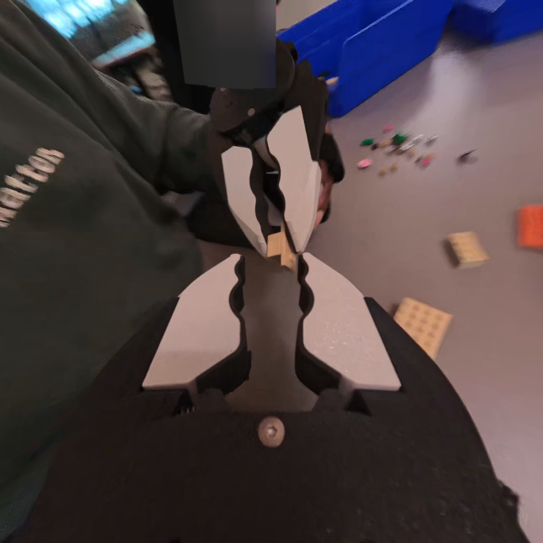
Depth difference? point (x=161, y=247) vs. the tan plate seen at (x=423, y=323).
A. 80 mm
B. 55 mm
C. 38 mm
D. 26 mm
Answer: A.
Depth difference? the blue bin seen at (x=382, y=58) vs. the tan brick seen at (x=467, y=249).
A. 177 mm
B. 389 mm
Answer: A.
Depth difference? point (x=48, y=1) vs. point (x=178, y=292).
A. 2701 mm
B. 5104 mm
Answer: A.
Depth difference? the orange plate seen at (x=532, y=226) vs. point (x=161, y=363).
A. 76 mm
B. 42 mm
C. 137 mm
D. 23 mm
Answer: C.
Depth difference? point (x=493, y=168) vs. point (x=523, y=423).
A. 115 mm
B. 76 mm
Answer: A.
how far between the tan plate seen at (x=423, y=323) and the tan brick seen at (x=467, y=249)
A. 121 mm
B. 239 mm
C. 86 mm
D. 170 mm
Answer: C.
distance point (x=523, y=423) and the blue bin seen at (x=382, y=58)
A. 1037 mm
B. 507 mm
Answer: B.
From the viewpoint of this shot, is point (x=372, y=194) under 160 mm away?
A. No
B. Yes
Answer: A.
